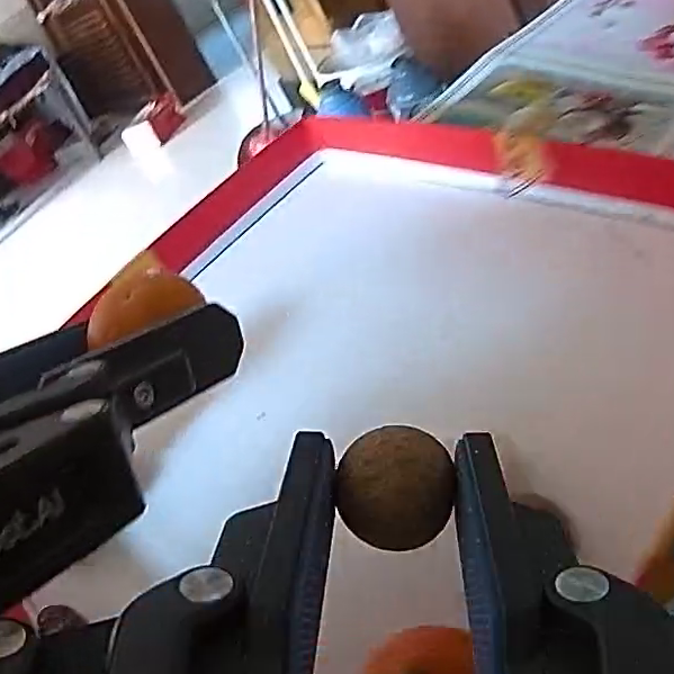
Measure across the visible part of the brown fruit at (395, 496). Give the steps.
Actual size ≈ 2.3 cm
Edges: (392, 551), (399, 424)
Size in pixels = √((399 − 392)² + (551 − 424)²) = 127 px
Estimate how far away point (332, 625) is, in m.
0.170
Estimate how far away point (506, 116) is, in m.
0.358
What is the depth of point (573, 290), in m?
0.238
